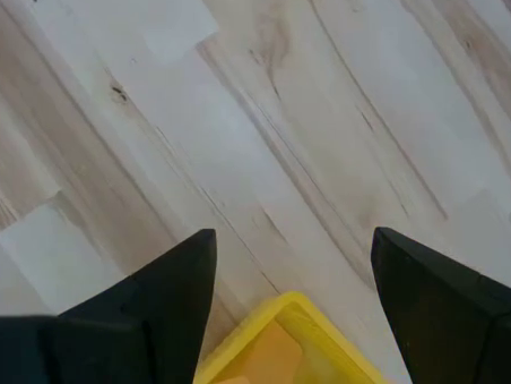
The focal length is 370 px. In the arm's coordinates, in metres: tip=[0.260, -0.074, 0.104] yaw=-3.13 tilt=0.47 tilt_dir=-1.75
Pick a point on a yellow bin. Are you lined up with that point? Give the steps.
Yellow bin: pixel (331, 344)
Where the gripper would land: (261, 232)
Offset right in the image ~ 0.029 m
Offset up in the image ~ -0.051 m
Image right, in the arm's axes = (cos(yaw), sin(yaw)) = (cos(-3.13), sin(-3.13)) = (-1.000, -0.012)
Image up, in the arm's axes = (-sin(yaw), cos(yaw)) = (0.012, -1.000)
Move = offset right * image right + offset up * image up = 0.029 * (-1.000, -0.012) + (-0.051) * (0.012, -1.000) = (-0.030, 0.051) m
Target = tip + move = (0.260, -0.074) + (-0.030, 0.051) = (0.230, -0.023) m
Distance to move = sqrt((-0.030)**2 + 0.051**2) = 0.059 m
Lined up (within 0.02 m)? 0.059 >= 0.02, so no
